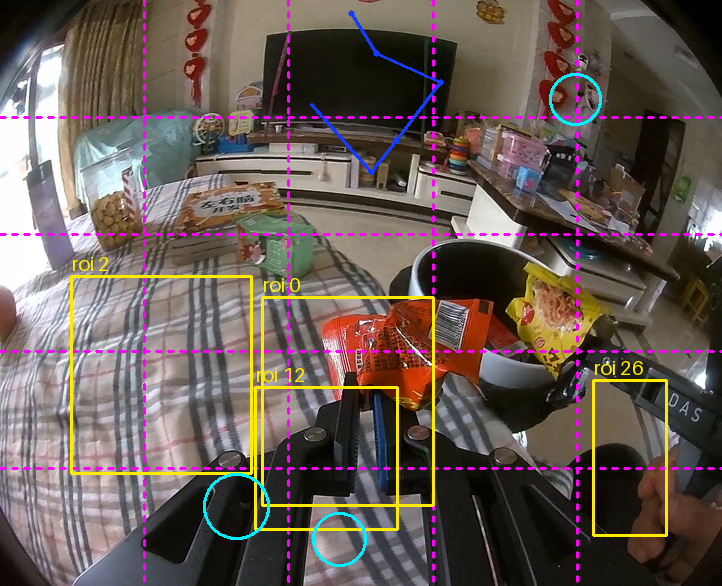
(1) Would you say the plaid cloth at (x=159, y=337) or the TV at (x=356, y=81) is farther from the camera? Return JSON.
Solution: {"estimate": "TV"}
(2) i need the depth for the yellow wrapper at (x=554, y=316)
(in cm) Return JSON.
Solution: {"estimate_cm": 12.4}
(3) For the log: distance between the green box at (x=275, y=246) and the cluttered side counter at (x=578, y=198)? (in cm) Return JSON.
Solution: {"estimate_cm": 134.9}
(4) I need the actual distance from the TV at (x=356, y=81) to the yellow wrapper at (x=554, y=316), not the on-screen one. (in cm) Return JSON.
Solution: {"estimate_cm": 180.3}
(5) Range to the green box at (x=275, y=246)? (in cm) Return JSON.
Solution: {"estimate_cm": 26.0}
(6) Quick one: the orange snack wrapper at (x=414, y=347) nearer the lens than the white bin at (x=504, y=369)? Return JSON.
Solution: {"estimate": true}
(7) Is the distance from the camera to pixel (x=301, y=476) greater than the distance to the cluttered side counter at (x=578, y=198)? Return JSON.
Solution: {"estimate": false}
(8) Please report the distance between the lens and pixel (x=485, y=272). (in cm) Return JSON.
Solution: {"estimate_cm": 34.4}
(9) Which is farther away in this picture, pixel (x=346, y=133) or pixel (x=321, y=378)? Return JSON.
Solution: {"estimate": "pixel (x=346, y=133)"}
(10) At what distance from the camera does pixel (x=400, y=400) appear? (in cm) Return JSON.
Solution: {"estimate_cm": 9.7}
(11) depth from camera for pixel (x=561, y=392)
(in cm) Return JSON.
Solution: {"estimate_cm": 18.2}
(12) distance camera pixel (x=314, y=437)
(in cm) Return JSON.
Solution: {"estimate_cm": 7.8}
